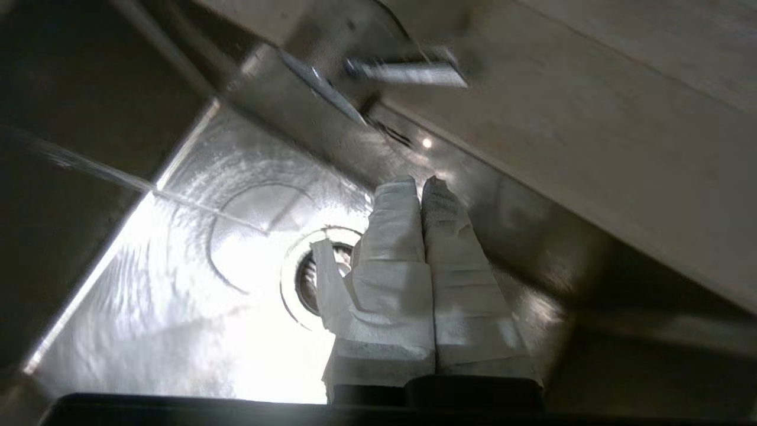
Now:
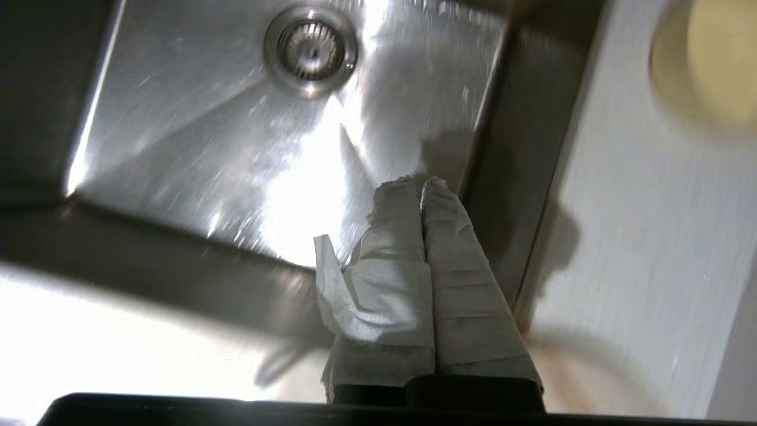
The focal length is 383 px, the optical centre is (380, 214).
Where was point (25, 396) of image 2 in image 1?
out of view
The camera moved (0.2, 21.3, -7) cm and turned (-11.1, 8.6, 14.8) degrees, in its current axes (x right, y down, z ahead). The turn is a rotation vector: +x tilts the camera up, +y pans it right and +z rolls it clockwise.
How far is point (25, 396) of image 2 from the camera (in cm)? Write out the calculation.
In image 1: out of view, so can't triangulate
Depth by eye: about 25.4 cm
